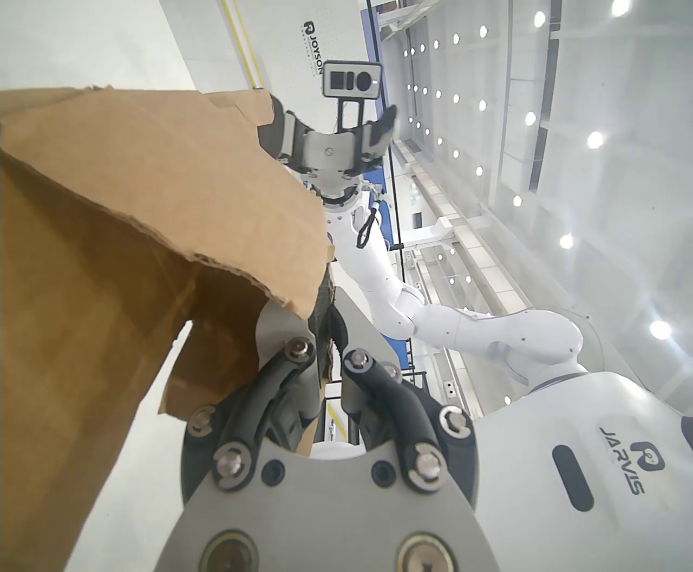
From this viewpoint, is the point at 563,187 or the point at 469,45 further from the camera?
the point at 469,45

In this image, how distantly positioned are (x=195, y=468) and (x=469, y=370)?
632.8 cm

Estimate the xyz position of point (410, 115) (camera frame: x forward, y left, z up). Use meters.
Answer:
(7.102, -2.223, 4.937)

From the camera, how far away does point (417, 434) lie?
6.3 centimetres

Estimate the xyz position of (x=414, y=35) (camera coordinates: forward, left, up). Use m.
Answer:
(6.147, -2.113, 6.463)

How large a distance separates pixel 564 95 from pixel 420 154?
12.889ft

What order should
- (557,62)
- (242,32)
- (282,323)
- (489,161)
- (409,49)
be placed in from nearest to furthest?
1. (282,323)
2. (242,32)
3. (557,62)
4. (489,161)
5. (409,49)

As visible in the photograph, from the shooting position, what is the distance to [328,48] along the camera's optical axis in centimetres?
221.2

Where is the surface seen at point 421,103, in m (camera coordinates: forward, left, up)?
(6.811, -2.453, 5.071)

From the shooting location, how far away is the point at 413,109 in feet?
22.81

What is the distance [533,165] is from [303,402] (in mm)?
6307

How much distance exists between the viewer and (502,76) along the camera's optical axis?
4.56 meters

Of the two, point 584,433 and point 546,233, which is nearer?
point 584,433

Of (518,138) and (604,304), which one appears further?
(518,138)

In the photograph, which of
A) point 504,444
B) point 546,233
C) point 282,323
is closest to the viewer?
point 282,323

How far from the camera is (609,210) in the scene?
345.1 centimetres

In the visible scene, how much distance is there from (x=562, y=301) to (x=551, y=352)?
550.7 cm

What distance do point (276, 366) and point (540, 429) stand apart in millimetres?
402

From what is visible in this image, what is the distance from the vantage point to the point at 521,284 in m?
5.25

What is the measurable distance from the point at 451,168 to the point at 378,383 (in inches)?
318.91

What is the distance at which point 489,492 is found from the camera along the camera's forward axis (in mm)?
307

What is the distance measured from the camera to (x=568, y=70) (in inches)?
134.70

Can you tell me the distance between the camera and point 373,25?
2.16 m
